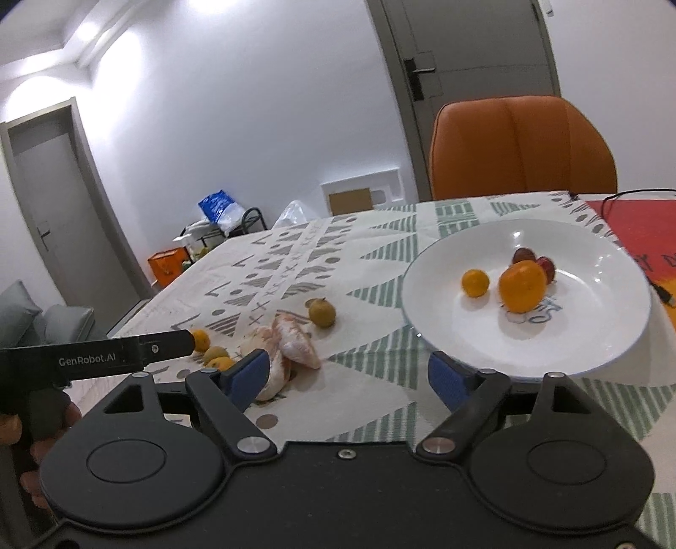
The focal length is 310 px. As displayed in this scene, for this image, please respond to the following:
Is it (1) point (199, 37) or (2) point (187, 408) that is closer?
(2) point (187, 408)

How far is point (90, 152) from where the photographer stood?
70.88 inches

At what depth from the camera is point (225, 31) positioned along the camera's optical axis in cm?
131.2

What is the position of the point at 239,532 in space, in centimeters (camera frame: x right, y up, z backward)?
(-1.6, -3.8, -3.4)

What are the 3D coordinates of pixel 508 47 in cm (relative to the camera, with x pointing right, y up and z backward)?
(77.7, 112.2, -106.3)

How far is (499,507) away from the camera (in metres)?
0.036

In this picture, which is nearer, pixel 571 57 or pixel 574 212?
pixel 574 212

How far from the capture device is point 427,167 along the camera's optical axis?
5.025ft

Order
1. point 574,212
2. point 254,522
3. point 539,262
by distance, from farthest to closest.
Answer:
point 574,212, point 539,262, point 254,522

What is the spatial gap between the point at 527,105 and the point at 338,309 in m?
0.682

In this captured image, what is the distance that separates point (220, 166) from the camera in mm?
1810

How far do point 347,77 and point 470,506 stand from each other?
1.704 meters

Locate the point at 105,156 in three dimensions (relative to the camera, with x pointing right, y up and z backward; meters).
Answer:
(-2.029, 1.037, -1.919)

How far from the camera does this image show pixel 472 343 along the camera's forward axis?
0.212 m

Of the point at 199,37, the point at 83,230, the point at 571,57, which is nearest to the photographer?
the point at 571,57

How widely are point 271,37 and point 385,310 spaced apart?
174.8cm

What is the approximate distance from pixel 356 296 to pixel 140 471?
271mm

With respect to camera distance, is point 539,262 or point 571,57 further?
point 571,57

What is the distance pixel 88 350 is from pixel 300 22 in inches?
70.08

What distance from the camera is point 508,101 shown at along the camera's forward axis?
1.979 feet

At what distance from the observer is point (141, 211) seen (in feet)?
7.142

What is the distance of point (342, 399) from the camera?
0.206 metres

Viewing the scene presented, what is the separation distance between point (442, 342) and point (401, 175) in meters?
1.526
